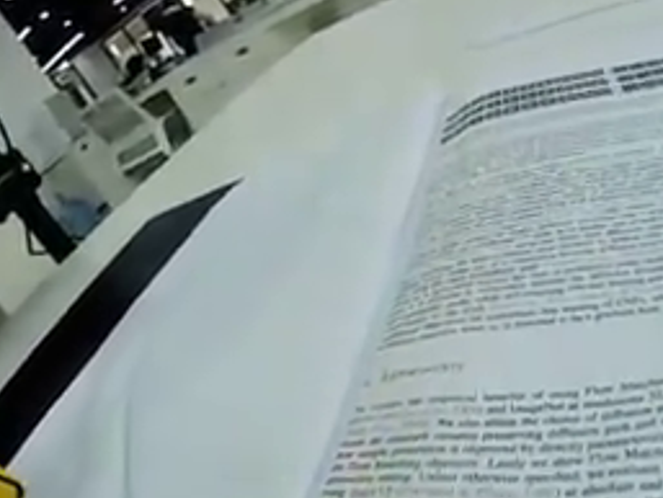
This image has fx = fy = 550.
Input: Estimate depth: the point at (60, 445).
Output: roughly 0.209 meters
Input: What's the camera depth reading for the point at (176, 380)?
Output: roughly 0.206 meters
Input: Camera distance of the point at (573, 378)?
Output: roughly 0.114 meters
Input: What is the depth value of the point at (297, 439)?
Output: roughly 0.143 meters
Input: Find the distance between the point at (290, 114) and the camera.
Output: roughly 0.537 meters
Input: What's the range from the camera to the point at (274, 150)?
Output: roughly 0.443 meters
